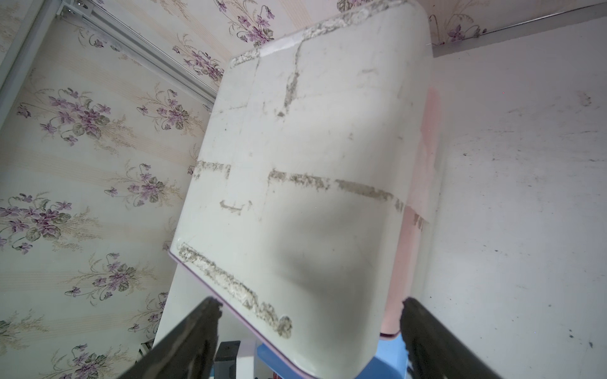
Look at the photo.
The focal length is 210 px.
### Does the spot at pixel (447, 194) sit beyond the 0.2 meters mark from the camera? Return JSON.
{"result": true}

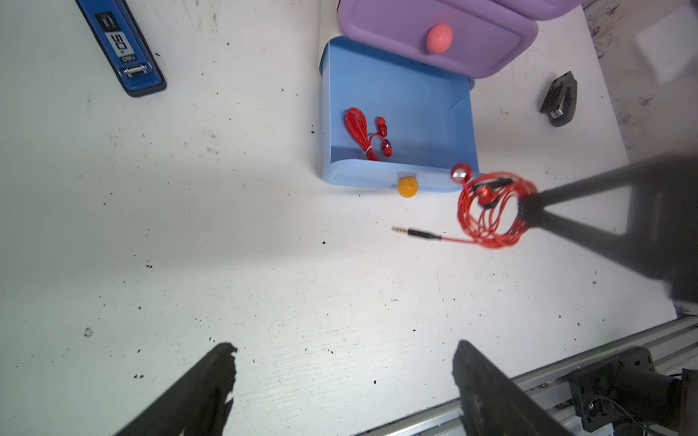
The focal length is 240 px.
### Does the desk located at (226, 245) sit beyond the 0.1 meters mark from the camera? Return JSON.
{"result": true}

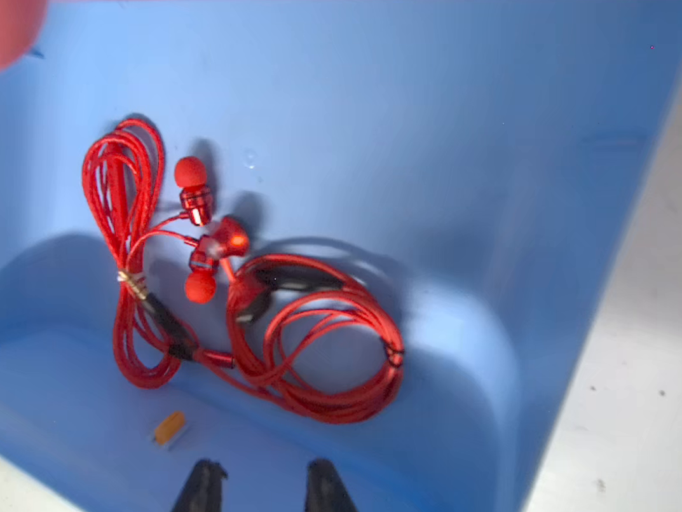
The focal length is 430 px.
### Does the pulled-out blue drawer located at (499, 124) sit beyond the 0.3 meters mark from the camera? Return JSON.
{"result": false}

